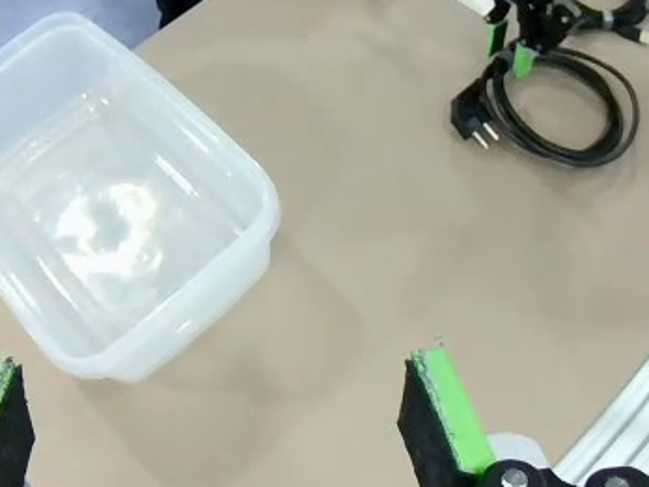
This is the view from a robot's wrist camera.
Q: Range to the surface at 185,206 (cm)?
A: The depth is 61.7 cm.
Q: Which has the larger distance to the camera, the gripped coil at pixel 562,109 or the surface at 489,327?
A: The gripped coil at pixel 562,109 is deeper.
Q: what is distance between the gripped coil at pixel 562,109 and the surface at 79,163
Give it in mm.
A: Roughly 488 mm in a straight line.
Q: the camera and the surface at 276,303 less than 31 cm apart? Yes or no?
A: No.
